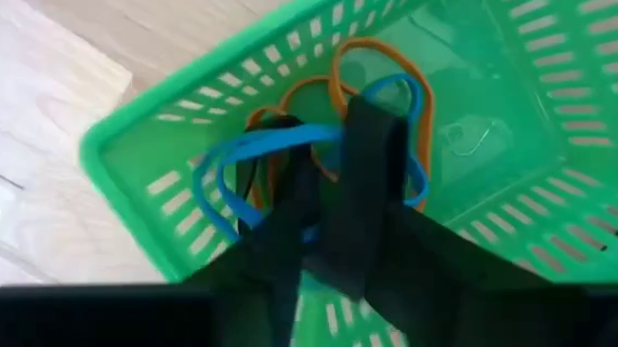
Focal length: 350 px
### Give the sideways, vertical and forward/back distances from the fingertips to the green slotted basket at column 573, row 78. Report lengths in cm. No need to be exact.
right: 8, up: 4 and forward: 3

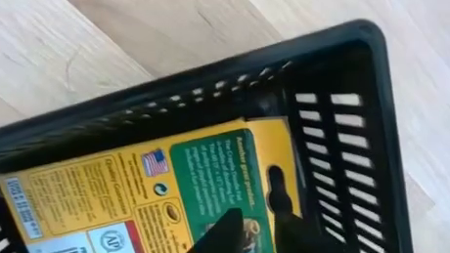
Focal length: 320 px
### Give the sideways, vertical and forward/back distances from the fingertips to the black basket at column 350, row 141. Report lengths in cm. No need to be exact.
right: 3, up: 3 and forward: 1

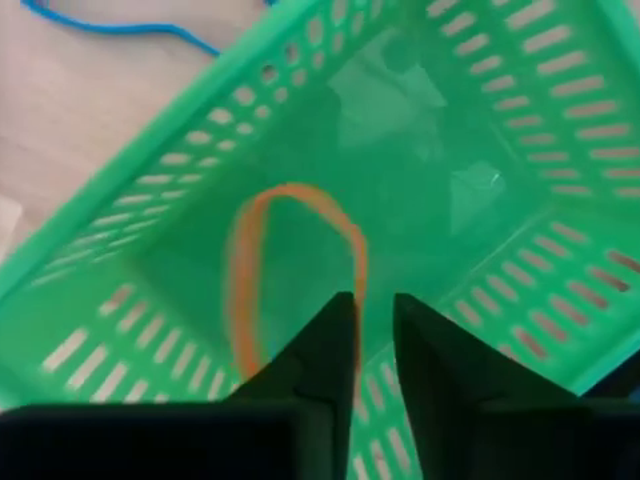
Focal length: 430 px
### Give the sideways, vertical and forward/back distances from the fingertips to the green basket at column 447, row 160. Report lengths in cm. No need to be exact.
right: 3, up: 3 and forward: 5

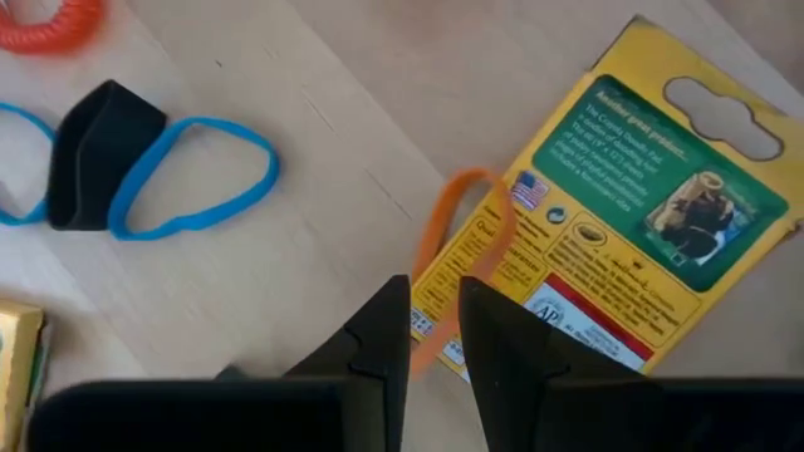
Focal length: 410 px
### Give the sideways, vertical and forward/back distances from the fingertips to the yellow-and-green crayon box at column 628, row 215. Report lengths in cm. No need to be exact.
right: 6, up: 2 and forward: 2

